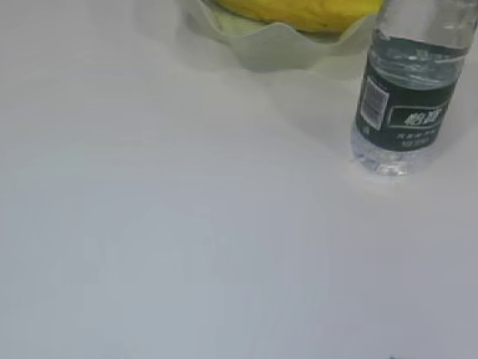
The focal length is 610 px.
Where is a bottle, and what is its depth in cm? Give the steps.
Position in the image: (412, 71)
Edge pixels: (369, 50), (458, 80)
Size in pixels = √((458 - 369)² + (80 - 50)²) = 94 px
Real size ≈ 5.9 cm
Depth = focal length · real size / size in pixels = 610 · 5.9 / 94 = 38.3 cm
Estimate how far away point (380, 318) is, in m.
0.383
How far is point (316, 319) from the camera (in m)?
0.382
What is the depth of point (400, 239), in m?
0.419
